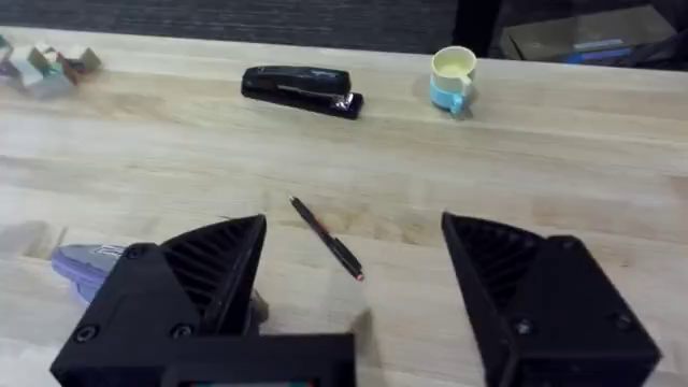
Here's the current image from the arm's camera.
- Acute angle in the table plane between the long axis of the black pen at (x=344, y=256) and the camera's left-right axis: 48 deg
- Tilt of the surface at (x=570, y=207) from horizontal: 0 deg
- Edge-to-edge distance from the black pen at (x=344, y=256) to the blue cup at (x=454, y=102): 23 cm
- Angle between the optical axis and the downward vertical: 29 deg
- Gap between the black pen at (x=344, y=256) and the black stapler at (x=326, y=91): 14 cm
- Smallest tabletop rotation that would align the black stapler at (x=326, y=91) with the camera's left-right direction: 17 deg
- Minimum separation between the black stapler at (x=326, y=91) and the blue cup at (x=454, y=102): 9 cm
